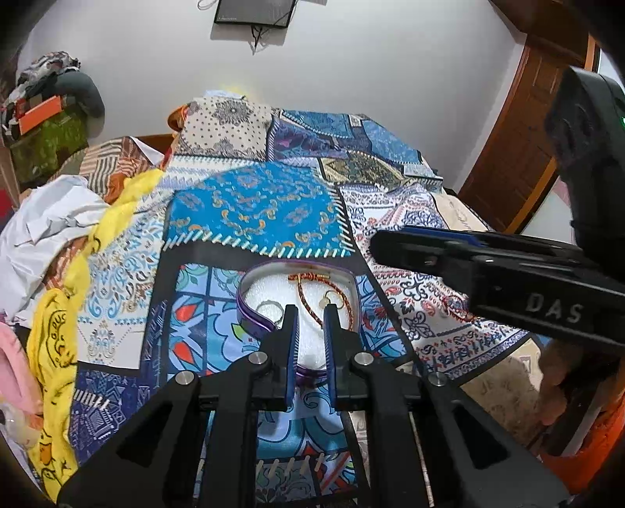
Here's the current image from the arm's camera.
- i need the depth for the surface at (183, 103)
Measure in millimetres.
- roughly 1055 mm
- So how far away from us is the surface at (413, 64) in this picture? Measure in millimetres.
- roughly 1132 mm
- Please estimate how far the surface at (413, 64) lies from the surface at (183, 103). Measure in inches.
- roughly 58.3 in
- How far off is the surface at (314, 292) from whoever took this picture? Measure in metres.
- roughly 0.199 m
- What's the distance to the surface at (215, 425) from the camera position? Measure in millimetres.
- roughly 48 mm
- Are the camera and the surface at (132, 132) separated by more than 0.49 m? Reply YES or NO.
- YES
